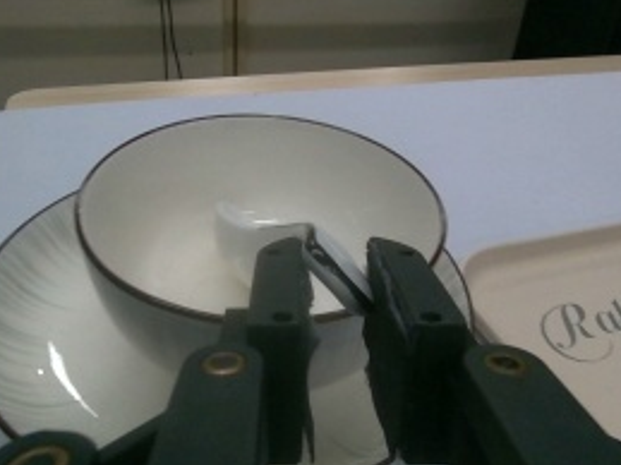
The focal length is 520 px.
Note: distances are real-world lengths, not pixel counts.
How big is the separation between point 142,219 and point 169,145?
3.2 centimetres

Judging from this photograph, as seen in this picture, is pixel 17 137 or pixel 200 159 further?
pixel 17 137

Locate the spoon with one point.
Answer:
(257, 226)

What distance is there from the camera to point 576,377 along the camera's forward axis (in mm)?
209

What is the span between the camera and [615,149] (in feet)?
1.288

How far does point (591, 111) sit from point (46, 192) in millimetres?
425

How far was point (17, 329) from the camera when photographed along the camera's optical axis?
0.182 meters

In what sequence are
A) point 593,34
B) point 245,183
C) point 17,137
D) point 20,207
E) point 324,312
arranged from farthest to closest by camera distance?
point 593,34, point 17,137, point 20,207, point 245,183, point 324,312

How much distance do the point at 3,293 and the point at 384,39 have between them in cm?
160.7

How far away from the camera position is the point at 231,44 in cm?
143.9

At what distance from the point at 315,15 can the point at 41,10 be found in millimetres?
721

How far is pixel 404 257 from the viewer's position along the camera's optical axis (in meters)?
0.099

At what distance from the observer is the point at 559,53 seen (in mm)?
1467

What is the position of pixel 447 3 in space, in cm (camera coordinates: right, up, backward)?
(41.7, 70.2, -163.6)

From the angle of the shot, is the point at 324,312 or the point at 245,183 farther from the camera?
the point at 245,183

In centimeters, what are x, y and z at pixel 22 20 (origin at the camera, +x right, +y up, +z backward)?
(-67.8, 50.0, -120.4)

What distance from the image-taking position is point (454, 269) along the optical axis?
213 mm

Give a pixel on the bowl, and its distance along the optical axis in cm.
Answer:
(161,214), 19.0 cm

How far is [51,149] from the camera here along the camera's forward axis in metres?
0.328
